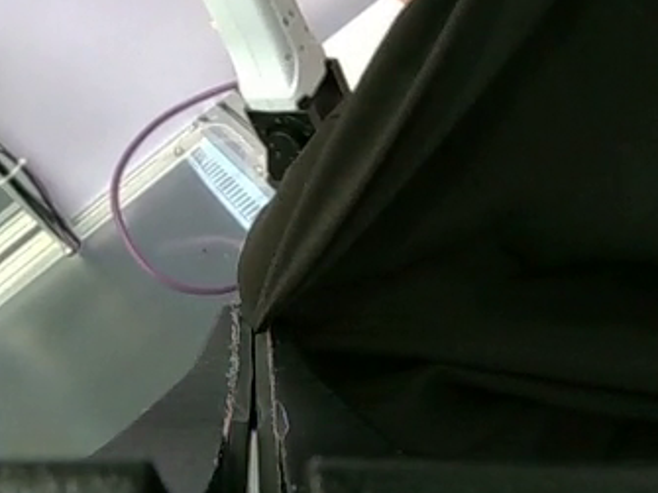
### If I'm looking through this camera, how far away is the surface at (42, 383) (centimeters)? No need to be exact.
75 centimeters.

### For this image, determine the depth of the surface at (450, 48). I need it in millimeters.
175 millimeters.

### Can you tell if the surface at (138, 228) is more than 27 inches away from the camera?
Yes.

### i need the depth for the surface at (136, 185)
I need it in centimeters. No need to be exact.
92 centimeters.

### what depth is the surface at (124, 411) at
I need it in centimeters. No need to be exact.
8 centimeters.

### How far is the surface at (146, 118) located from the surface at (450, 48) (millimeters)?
809 millimeters.

